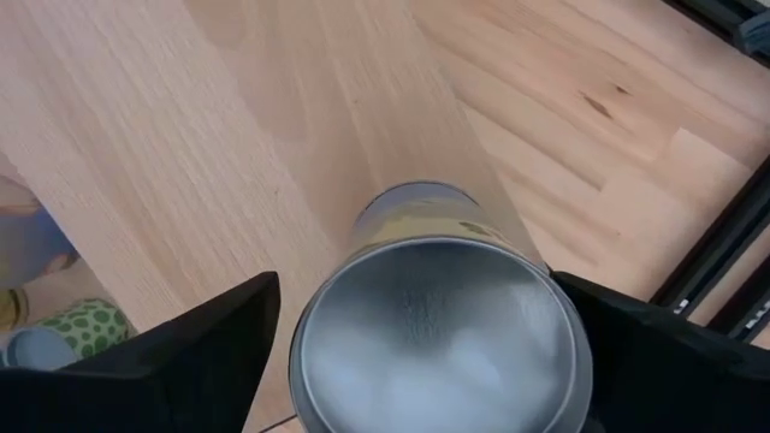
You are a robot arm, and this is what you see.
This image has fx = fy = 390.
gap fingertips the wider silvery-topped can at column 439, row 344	0.024 m
